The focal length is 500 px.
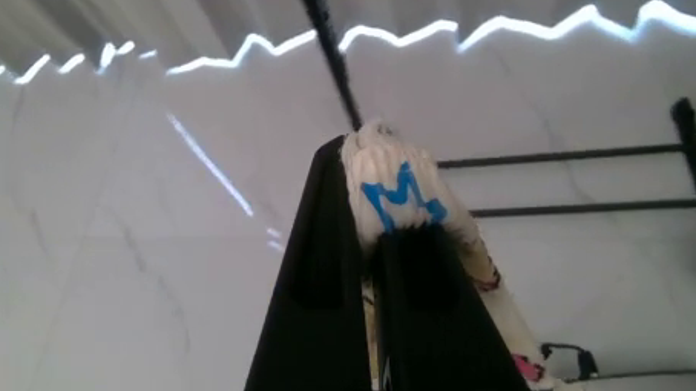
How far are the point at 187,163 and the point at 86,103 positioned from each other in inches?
20.06

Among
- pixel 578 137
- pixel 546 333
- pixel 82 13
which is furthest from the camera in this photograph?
pixel 82 13

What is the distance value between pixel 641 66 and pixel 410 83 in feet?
1.934

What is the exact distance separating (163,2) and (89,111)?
49.3 centimetres

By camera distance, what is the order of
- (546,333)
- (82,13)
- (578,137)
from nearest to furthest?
1. (546,333)
2. (578,137)
3. (82,13)

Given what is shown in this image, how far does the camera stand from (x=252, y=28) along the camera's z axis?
154.4 cm

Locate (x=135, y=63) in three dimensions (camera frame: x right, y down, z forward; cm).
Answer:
(-74.1, -46.1, 167.2)

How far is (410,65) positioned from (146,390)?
111.1cm

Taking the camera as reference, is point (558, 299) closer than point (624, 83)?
Yes

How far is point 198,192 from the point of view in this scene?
1417 millimetres

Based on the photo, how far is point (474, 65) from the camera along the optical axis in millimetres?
1421

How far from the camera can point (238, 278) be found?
1278mm

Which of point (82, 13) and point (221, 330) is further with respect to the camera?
point (82, 13)

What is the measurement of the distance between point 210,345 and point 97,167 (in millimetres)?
717

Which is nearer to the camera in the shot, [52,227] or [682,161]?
[682,161]

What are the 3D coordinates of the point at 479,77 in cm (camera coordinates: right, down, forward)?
(36.3, -33.1, 140.3)

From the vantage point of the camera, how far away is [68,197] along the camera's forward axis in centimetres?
149.6

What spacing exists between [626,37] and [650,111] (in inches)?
9.24

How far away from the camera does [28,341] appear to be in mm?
1300

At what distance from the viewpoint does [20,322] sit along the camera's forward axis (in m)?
1.330

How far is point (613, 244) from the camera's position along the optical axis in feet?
3.765

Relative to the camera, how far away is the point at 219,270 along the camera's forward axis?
1.297 metres

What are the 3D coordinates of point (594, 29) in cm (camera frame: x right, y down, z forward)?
(67.4, -45.7, 139.2)
